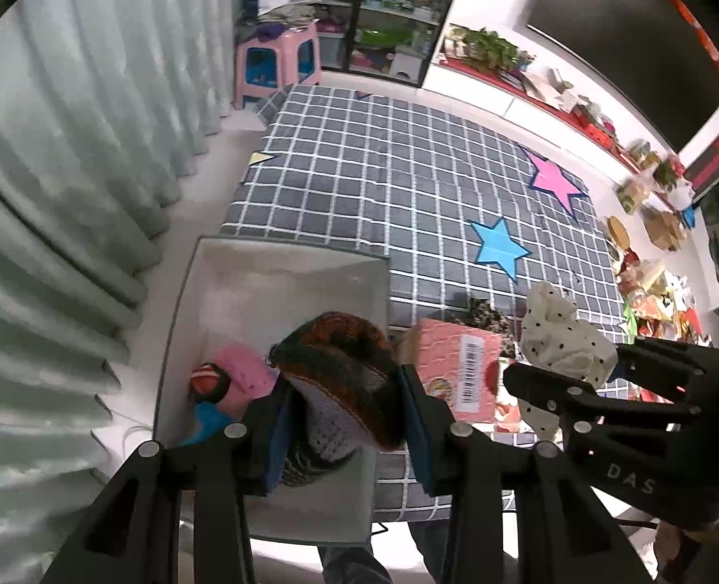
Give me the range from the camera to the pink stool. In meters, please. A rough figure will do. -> 1.00 m.
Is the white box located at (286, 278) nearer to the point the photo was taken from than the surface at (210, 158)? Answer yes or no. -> Yes.
